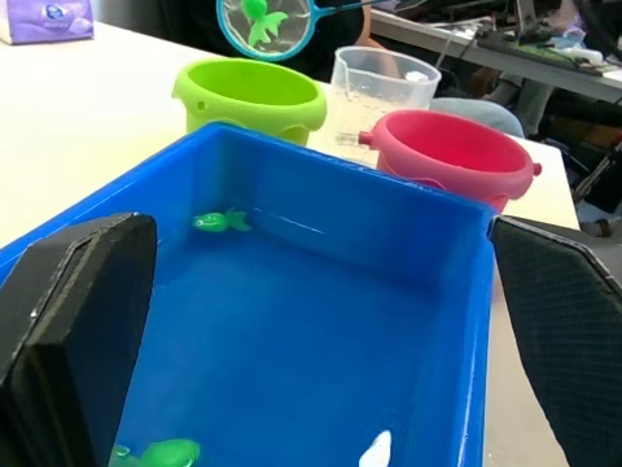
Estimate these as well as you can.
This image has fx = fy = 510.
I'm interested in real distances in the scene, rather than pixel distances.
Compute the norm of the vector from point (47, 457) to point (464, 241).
Around 291 millimeters, point to point.
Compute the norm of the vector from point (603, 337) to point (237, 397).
Around 206 millimeters, point to point.
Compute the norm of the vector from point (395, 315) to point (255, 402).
Around 114 millimeters, point to point.
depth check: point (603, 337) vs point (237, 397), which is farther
Point (237, 397) sits farther back.
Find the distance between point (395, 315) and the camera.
Its depth is about 320 millimeters.
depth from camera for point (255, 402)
It's about 246 millimeters away.
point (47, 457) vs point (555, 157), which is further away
Point (555, 157) is the more distant one.
